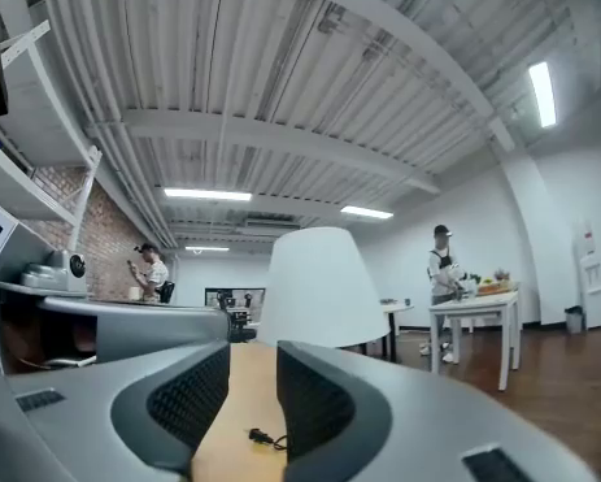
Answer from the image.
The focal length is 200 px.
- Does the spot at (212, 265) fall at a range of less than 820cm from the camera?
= yes
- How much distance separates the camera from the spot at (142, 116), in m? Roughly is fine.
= 1.35
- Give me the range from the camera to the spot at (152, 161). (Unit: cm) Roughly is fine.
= 212
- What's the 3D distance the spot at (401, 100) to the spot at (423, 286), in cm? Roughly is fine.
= 316
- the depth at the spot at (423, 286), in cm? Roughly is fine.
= 357
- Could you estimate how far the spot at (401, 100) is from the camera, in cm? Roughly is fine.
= 185
